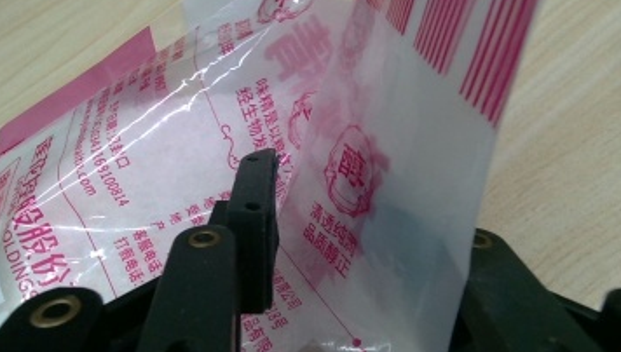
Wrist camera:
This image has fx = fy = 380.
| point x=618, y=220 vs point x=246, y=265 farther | point x=618, y=220 |
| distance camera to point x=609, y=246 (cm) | 10.6 |
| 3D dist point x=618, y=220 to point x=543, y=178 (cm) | 2.1 |
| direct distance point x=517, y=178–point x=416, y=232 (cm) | 7.3 |
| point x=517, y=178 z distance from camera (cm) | 11.8 |
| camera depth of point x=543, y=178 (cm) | 11.7 |
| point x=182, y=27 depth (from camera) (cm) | 17.3 |
